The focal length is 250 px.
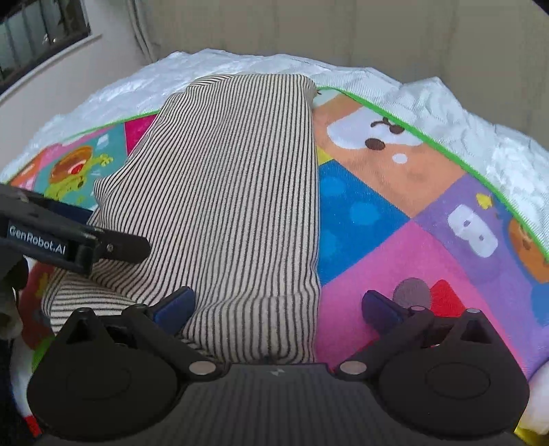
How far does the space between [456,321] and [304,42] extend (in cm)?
56.2

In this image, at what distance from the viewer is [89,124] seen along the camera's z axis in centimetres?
38.4

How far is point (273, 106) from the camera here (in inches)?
8.67

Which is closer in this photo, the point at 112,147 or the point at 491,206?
the point at 491,206

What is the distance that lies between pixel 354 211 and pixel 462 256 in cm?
9.4

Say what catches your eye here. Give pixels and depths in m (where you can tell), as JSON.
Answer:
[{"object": "play mat", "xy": [394, 240], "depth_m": 0.174}, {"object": "window", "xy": [41, 31]}]

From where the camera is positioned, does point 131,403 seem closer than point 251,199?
Yes

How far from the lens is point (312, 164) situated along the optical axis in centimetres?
19.0

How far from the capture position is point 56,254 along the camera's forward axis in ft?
0.27

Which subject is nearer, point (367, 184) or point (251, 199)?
point (251, 199)

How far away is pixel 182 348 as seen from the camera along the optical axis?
6.4 cm

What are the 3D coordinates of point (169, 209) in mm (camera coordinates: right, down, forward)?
(-78, -16, 175)

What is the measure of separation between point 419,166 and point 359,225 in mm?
102

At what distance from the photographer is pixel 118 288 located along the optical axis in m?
0.14

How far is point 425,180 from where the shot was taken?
0.21 meters

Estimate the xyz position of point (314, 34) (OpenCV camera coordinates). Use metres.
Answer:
(0.077, -0.399, 0.408)

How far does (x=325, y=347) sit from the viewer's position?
0.13 metres

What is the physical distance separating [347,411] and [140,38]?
6.047 ft
